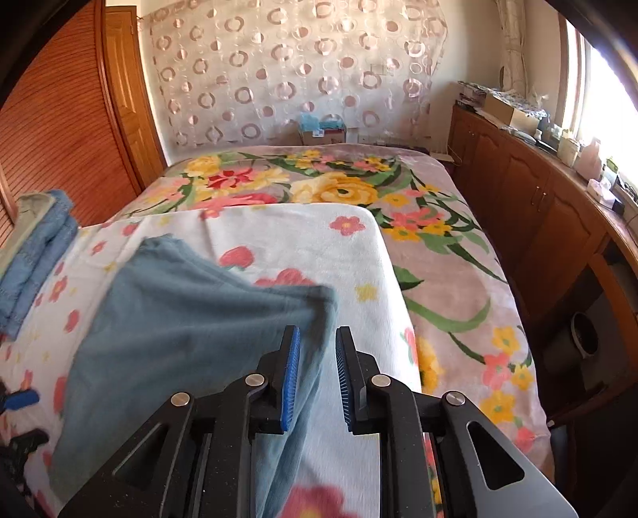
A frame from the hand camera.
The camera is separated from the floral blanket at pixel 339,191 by 88 centimetres.
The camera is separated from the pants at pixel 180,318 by 19 centimetres.
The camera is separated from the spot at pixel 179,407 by 6 centimetres.
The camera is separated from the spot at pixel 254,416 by 7 centimetres.
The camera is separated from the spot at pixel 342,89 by 140 centimetres.
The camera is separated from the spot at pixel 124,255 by 27 centimetres.
